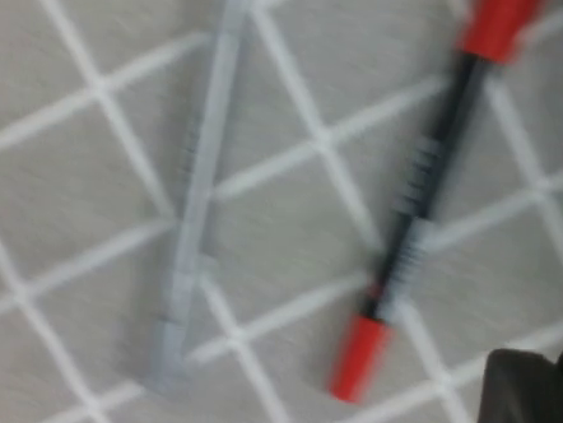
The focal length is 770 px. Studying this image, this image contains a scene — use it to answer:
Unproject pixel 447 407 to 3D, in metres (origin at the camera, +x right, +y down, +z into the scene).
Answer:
(0.049, 0.057, 0.227)

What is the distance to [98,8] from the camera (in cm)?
20.6

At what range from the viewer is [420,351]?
22.4cm

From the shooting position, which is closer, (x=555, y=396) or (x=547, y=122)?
(x=555, y=396)

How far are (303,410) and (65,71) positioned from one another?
0.385 ft

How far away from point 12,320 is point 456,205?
130mm

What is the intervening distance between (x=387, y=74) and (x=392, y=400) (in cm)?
9.3

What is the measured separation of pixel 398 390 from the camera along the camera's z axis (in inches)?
8.87

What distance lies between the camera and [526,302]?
22.3 centimetres

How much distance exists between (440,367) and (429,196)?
0.052m

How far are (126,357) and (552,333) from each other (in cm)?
12.2

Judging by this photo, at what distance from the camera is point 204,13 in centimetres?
20.8

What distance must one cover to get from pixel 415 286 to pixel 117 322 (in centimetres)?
8.6

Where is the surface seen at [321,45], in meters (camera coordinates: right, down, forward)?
(0.011, -0.045, 0.210)

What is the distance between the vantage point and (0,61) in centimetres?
20.7

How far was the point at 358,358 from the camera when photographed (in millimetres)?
216

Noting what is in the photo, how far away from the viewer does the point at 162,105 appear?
0.691 ft

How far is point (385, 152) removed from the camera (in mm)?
215

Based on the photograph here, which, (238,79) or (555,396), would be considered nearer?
(555,396)

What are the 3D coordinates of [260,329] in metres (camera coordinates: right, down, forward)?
(-0.006, 0.034, 0.221)

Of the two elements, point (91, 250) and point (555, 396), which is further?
point (91, 250)
